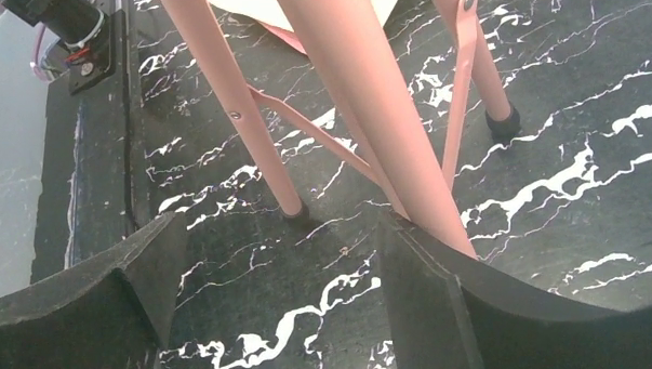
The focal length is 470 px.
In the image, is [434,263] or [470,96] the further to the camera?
[470,96]

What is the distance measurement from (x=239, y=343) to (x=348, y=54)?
0.907 ft

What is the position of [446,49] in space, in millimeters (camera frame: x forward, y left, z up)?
(370, -93, 106)

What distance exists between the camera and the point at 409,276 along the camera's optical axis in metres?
0.114

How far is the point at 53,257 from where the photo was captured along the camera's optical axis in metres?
0.446

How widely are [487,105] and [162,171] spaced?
29.5 cm

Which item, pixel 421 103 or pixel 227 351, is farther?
pixel 421 103

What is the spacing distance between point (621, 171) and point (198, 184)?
1.024 ft

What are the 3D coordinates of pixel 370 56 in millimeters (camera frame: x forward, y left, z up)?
(105, -10, 29)

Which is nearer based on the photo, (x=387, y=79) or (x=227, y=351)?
(x=387, y=79)

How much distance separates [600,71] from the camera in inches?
12.40

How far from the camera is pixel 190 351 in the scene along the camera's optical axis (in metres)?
0.344

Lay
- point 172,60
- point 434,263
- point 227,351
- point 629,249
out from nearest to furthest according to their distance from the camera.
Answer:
point 434,263 → point 629,249 → point 227,351 → point 172,60

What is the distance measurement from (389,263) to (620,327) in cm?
9.0

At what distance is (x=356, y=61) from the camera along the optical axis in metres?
0.105

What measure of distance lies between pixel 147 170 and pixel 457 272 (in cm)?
40.7

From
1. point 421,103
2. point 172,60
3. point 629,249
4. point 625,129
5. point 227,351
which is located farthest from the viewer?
point 172,60

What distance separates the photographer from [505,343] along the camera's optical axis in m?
0.067

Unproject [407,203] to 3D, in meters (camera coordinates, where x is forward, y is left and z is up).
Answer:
(0.131, -0.022, -0.005)

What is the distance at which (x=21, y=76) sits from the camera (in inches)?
25.38

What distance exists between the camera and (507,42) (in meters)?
0.351

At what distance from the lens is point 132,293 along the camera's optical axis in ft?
0.315

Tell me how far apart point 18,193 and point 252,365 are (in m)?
0.382
